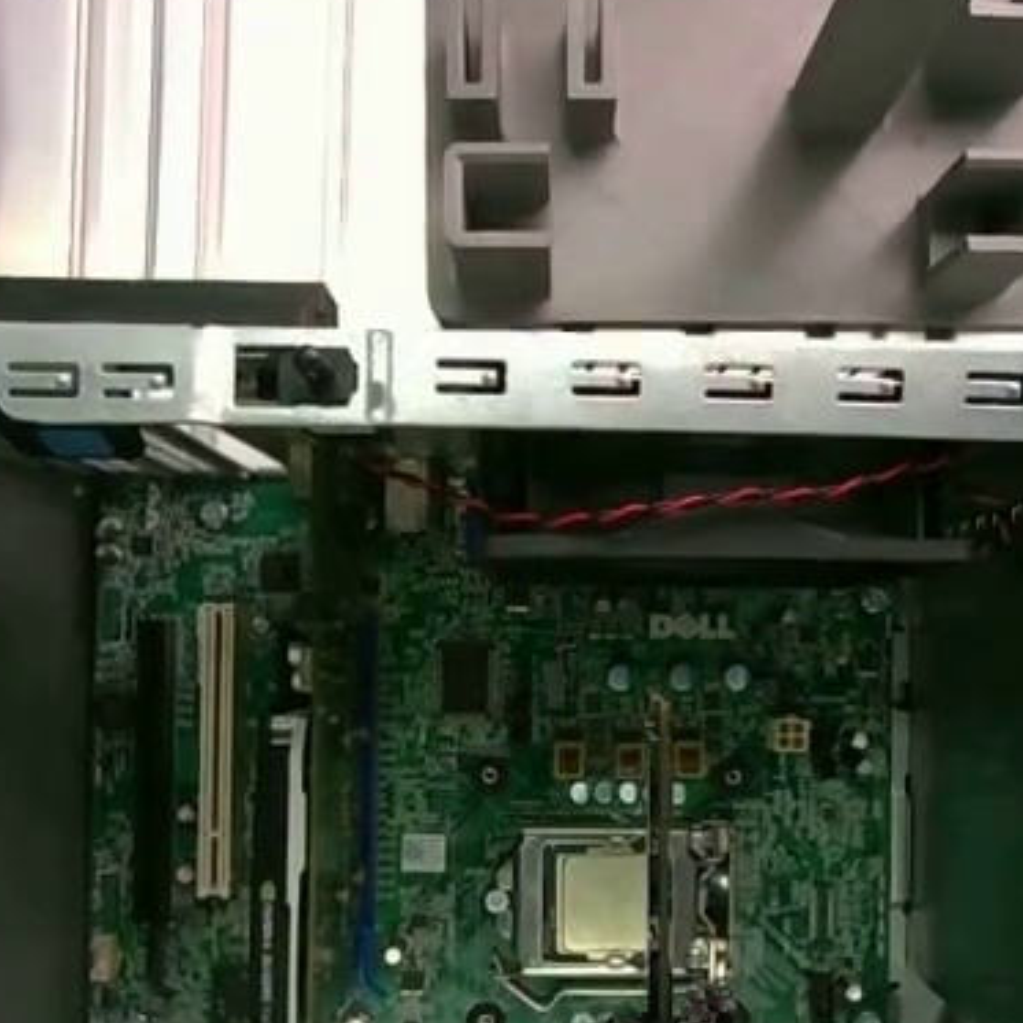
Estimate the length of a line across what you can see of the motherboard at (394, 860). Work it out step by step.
True size ≈ 24.2 cm
Endpoints: (94, 854), (889, 870)
Size in pixels = √((889 - 94)² + (870 - 854)²) = 795 px
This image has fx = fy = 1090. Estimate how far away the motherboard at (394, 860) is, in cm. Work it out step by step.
Distance = focal length × true size / size in pixels = 1090 × 24.2 / 795 = 33.2 cm
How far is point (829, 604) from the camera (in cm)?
33.8
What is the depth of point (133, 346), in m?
0.173
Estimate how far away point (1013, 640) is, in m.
0.270
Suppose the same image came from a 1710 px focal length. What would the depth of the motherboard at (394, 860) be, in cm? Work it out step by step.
Distance = focal length × true size / size in pixels = 1710 × 24.2 / 795 = 52.1 cm
